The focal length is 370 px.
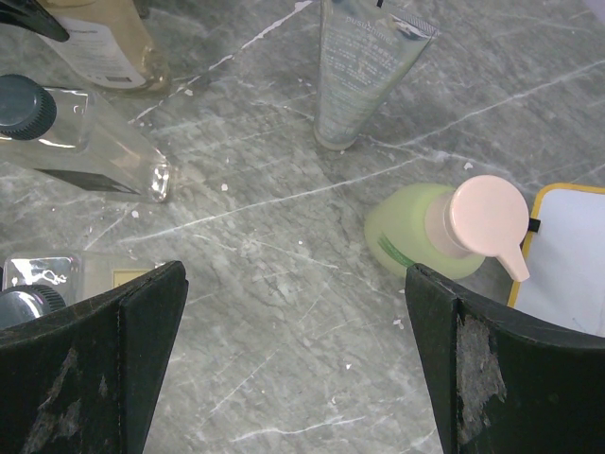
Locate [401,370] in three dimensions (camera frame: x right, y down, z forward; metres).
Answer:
(0.093, 0.149, 0.377)

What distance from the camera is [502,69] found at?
429 millimetres

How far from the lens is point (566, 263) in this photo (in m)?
0.354

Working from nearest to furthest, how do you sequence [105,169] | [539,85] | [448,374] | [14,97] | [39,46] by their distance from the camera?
[448,374]
[14,97]
[105,169]
[39,46]
[539,85]

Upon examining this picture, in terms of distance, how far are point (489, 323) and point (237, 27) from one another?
42.7cm

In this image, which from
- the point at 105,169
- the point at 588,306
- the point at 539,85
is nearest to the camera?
the point at 105,169

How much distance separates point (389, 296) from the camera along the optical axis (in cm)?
38.6

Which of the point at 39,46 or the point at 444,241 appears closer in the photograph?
the point at 444,241

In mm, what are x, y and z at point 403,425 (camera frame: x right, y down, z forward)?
(94, 202, 371)

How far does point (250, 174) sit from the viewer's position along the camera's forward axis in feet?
1.291

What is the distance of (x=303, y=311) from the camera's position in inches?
14.90

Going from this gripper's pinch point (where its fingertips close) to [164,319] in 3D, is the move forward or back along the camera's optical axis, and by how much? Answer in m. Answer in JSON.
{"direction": "back", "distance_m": 0.025}

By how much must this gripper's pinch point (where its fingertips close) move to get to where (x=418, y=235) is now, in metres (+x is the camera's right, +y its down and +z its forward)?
(0.079, -0.009, 0.112)

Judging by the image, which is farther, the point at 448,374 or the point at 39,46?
the point at 39,46

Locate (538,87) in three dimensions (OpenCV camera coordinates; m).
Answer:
(0.267, -0.160, 0.429)

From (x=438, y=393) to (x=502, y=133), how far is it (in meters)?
0.385

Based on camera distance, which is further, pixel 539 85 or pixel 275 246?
pixel 539 85

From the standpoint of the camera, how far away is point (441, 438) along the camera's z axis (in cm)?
11.3

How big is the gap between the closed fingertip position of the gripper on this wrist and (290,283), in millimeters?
237

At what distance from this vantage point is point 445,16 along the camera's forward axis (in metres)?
0.433

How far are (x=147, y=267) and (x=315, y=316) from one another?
0.173 metres

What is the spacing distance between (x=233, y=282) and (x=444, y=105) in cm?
30.3

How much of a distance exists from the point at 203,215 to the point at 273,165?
3.54 inches

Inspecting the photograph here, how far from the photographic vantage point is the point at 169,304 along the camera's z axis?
0.424 ft

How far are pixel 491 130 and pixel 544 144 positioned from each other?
6.5 cm

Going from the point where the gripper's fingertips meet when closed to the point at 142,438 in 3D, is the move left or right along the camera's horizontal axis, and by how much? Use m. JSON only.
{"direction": "left", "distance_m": 0.046}

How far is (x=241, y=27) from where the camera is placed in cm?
41.5
